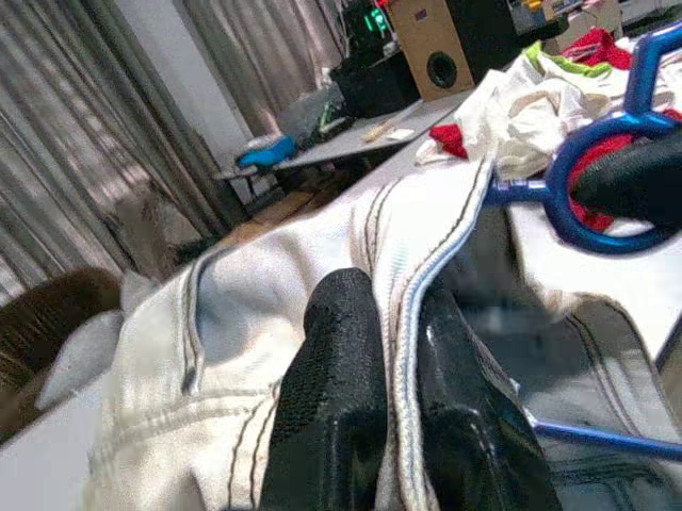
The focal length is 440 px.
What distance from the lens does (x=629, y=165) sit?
0.360 feet

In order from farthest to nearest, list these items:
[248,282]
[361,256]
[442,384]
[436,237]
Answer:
[248,282]
[361,256]
[436,237]
[442,384]

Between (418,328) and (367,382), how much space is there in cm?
1.3

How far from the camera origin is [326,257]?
12.1 cm

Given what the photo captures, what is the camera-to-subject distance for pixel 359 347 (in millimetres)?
65

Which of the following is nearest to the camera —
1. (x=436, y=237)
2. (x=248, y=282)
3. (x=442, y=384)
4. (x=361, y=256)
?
(x=442, y=384)

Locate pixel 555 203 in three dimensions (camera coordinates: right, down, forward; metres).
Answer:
(0.055, -0.014, 0.115)

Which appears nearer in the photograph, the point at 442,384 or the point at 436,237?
the point at 442,384

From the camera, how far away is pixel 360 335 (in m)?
0.067

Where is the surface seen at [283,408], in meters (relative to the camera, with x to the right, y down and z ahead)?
(-0.009, 0.022, 0.063)

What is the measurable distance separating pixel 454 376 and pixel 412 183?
0.063 metres

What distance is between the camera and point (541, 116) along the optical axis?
0.496m

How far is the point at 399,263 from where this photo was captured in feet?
0.259

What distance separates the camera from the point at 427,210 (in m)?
0.092

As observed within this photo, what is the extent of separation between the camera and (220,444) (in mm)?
99

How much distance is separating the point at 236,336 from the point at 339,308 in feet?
0.234

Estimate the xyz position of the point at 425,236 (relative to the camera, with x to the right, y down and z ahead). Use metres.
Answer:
(0.015, -0.004, 0.083)

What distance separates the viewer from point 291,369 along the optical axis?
2.63 inches

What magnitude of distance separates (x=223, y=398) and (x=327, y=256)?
47mm

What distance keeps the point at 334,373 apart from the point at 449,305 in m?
0.023

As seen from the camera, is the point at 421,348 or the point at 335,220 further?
the point at 335,220

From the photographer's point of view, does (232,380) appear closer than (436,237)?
No

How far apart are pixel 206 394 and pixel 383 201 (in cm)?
7.0
